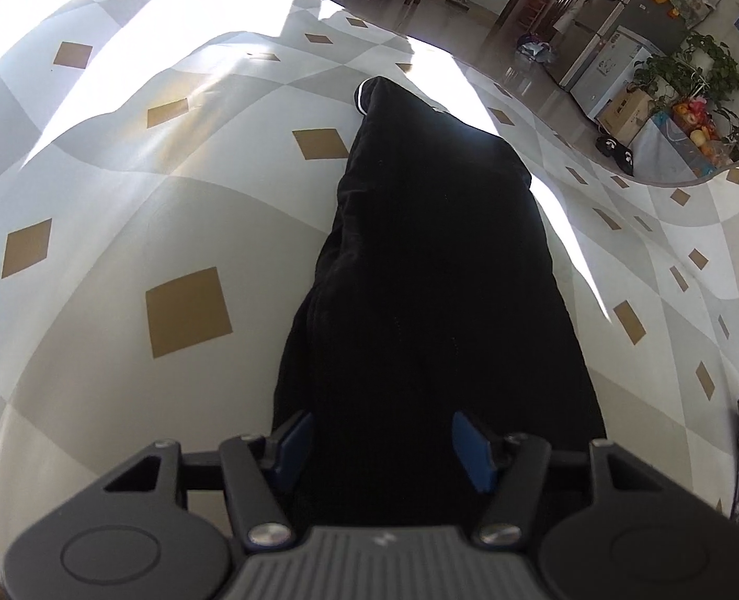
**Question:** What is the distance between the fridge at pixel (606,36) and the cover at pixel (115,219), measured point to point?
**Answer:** roughly 311.2 cm

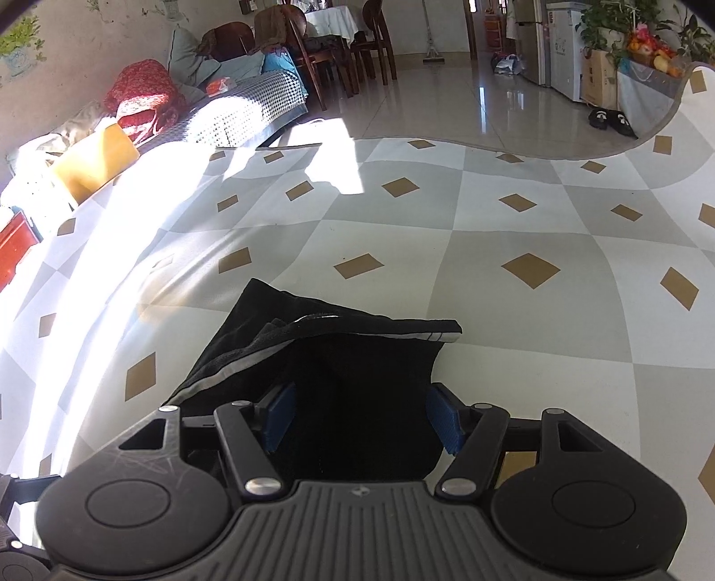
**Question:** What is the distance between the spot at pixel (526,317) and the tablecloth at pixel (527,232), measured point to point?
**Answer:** roughly 15.4 cm

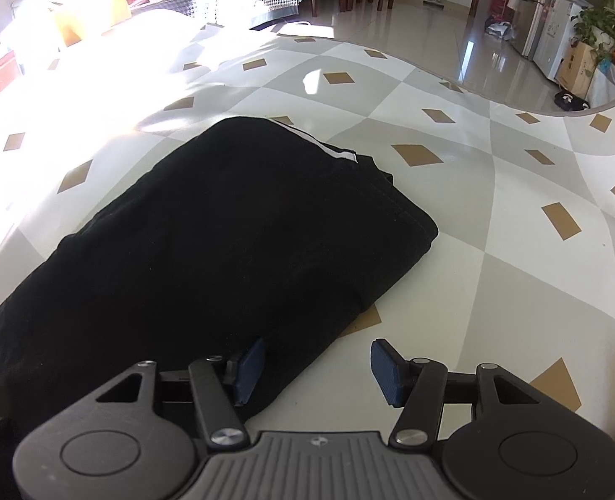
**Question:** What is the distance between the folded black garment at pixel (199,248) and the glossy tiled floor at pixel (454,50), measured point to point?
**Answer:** roughly 250.1 cm

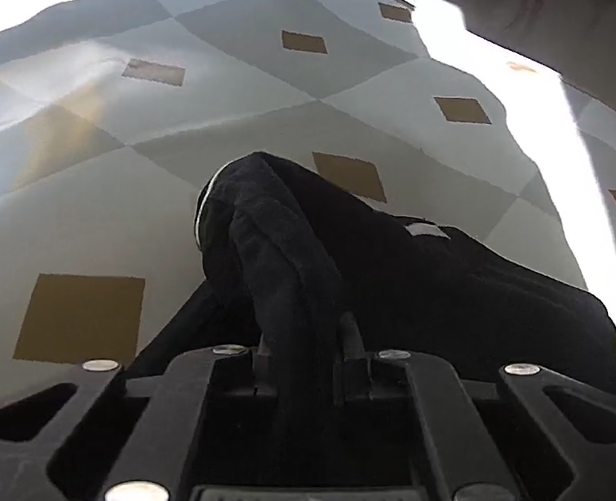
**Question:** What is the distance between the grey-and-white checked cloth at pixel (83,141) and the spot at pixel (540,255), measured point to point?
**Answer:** roughly 27.3 cm

